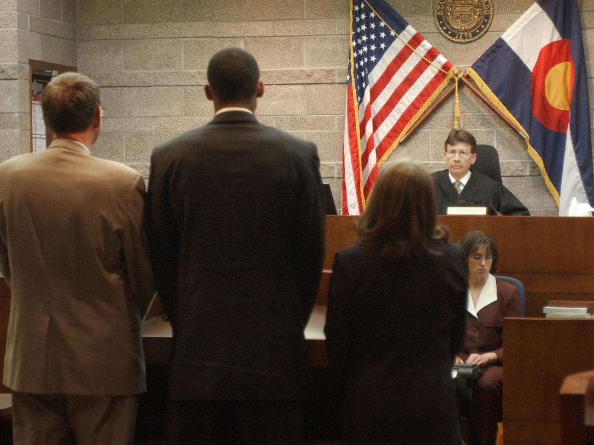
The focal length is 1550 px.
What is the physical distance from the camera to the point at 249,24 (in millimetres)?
13006

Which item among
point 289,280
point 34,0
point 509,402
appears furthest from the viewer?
point 34,0

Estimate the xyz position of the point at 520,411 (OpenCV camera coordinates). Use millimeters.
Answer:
(773, 656, 5364)

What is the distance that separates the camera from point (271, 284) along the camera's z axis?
11.5 ft

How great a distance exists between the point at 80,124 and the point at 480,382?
357 centimetres

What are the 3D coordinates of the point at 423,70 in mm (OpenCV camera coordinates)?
(1023, -1236, 12569)

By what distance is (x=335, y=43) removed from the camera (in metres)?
12.9

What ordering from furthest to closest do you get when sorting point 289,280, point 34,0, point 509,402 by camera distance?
point 34,0 → point 509,402 → point 289,280

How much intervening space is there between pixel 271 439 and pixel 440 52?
9.46 metres

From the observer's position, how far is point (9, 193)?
398 cm

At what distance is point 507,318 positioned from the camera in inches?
212

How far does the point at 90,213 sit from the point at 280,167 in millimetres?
600

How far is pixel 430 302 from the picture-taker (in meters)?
3.71

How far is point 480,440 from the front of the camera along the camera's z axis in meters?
6.99

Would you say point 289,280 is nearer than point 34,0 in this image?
Yes

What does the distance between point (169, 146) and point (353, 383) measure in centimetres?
73

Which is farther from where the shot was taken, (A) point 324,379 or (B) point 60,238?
(A) point 324,379

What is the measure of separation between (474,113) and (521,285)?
4.71 m

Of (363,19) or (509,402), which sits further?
(363,19)

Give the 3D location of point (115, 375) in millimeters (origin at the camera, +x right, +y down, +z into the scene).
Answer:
(-461, 390, 3935)

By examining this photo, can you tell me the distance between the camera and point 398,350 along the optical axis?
144 inches

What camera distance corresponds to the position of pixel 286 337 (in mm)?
3533

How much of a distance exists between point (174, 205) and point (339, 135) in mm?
9303
